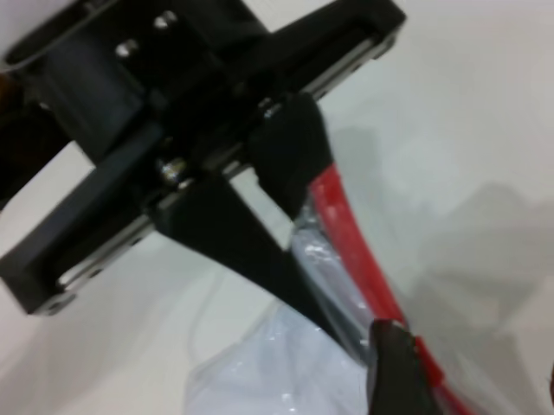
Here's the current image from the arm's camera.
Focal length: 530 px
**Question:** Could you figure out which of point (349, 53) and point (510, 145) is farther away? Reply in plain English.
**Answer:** Of the two, point (349, 53) and point (510, 145), the farther is point (510, 145).

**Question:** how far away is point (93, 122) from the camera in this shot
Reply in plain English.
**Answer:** The range from the camera to point (93, 122) is 5.6 inches.

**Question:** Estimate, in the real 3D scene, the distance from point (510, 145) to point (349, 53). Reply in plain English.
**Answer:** Going straight from point (510, 145) to point (349, 53) covers 5.7 inches.

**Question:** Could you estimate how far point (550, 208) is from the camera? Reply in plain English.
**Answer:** The camera's distance to point (550, 208) comes out to 9.4 inches.

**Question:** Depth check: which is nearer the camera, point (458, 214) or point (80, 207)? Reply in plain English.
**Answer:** In the depth comparison of point (458, 214) and point (80, 207), the closer one is point (80, 207).

